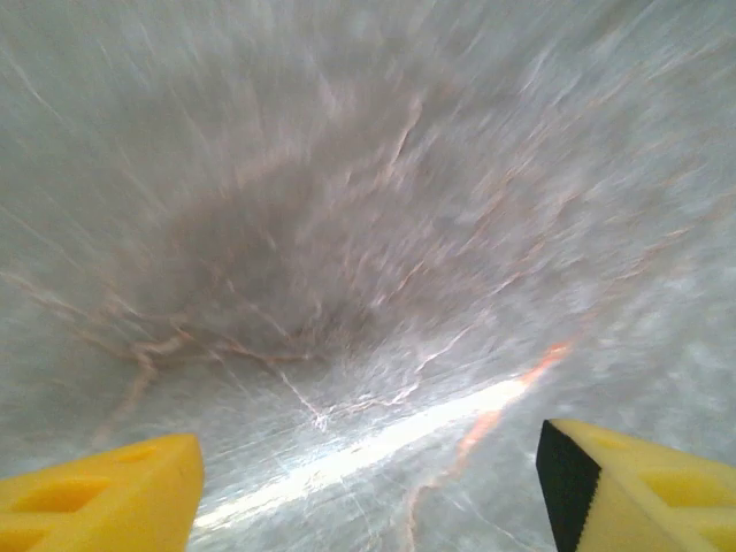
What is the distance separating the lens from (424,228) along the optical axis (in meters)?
0.141

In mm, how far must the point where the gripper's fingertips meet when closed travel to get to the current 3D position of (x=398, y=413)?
52

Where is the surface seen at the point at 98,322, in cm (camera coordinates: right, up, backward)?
(-7.0, -1.2, -11.9)

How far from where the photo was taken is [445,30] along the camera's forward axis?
0.452 feet

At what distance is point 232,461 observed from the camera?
13.1 centimetres

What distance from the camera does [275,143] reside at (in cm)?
12.7

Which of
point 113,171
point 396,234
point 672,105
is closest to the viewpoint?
point 113,171

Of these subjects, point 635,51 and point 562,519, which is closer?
point 562,519

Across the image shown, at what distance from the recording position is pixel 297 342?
13.3 centimetres

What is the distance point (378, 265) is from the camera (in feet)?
0.452

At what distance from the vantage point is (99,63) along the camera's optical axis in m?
0.114

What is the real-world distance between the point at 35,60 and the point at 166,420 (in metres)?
0.098

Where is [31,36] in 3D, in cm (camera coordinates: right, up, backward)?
(-8.1, 5.9, -11.0)

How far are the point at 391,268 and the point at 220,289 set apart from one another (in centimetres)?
5.1

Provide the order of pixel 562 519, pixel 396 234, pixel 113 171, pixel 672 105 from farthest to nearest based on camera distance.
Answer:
pixel 672 105 > pixel 396 234 > pixel 113 171 > pixel 562 519

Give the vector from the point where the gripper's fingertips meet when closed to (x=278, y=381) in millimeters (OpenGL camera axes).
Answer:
(-26, 4, -39)

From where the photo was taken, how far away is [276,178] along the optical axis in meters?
0.128

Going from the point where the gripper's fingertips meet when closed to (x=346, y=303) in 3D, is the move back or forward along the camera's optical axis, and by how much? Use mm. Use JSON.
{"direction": "forward", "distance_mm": 43}

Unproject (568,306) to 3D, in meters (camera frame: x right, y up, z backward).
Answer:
(0.072, -0.010, -0.158)

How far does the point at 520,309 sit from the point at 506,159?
0.050 metres

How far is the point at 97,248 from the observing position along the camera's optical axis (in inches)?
4.62

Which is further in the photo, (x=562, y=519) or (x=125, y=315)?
(x=125, y=315)

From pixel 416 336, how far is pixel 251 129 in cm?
7.9

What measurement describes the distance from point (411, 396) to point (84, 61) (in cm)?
13.0

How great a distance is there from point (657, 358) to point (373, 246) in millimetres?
121

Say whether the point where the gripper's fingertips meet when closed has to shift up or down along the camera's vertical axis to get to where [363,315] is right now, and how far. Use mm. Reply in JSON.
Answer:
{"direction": "up", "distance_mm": 23}

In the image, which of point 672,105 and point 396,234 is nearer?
point 396,234
